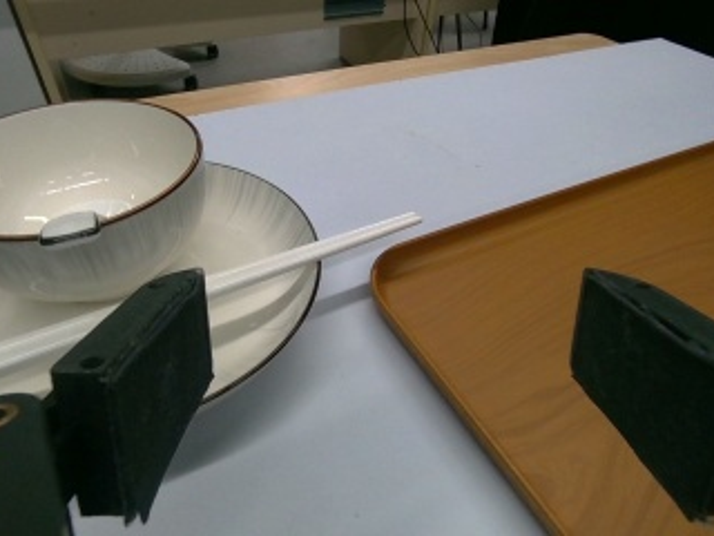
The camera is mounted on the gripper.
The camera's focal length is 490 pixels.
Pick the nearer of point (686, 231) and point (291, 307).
Of point (291, 307) and point (686, 231), the one nearer the lens is point (291, 307).
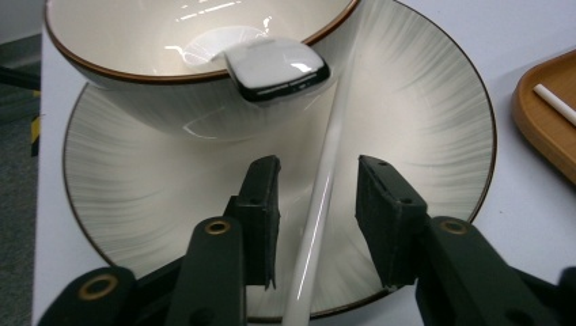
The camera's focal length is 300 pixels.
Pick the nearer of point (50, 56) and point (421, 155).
Of point (421, 155) and point (50, 56), the one nearer the lens is point (421, 155).
